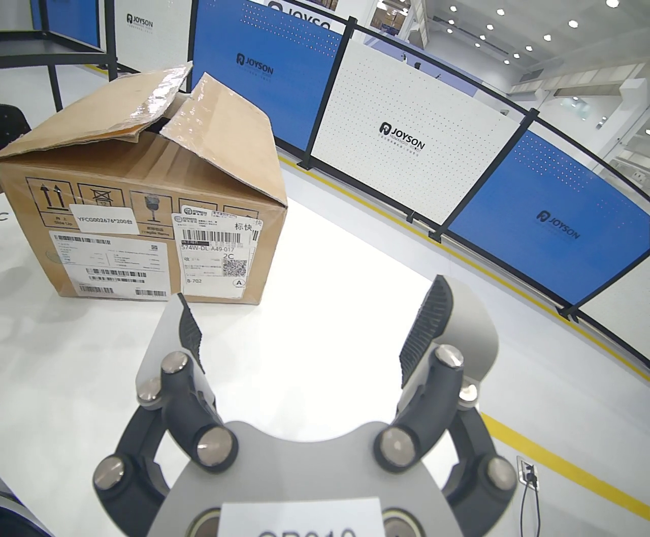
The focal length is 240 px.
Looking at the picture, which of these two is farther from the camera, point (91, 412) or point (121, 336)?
point (121, 336)

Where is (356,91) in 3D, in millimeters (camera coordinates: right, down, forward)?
(351, -1545, 2051)

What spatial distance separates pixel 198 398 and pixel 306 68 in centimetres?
269.5

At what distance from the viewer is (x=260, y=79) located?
222.6 cm

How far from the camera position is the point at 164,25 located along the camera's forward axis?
2191 millimetres

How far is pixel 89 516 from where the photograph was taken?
0.168 metres

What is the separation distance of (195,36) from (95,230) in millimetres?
3095

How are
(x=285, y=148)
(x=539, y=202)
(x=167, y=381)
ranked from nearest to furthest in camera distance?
(x=167, y=381) < (x=539, y=202) < (x=285, y=148)

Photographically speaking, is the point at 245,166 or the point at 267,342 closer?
the point at 245,166

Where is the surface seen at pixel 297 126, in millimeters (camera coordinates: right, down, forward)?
(-184, -1401, 2373)

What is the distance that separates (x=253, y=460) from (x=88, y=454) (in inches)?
9.78

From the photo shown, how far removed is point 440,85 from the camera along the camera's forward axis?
5.978 feet

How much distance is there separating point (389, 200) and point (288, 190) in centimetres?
107.3

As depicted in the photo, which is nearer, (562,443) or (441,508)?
(441,508)

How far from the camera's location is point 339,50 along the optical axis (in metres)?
1.924

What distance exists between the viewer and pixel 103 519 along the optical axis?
0.559ft

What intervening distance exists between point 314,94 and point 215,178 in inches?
96.74

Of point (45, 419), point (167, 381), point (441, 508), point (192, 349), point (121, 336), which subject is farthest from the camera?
point (121, 336)

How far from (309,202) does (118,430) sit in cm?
188.2

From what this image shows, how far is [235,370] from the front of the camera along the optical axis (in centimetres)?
28.3

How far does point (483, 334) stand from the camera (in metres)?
0.081

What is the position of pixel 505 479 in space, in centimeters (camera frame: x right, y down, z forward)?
(5.1, 5.5, 6.1)

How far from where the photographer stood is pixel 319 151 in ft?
7.992
